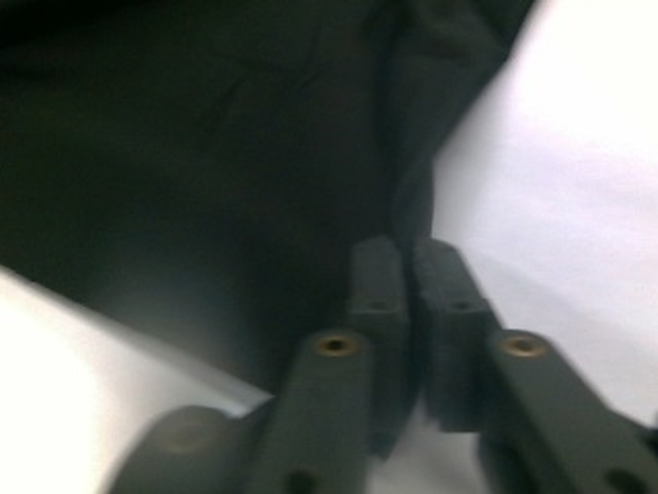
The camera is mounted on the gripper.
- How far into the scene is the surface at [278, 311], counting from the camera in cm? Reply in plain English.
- The surface at [278, 311] sits about 11.9 centimetres away.
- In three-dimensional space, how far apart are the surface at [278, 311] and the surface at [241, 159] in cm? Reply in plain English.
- Best guess: 6.0 centimetres.
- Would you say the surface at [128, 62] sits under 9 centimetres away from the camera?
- no
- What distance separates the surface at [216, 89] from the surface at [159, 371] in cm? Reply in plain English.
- Looks like 10.9 centimetres.
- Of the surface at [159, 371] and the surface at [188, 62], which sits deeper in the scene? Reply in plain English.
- My answer is the surface at [188, 62].
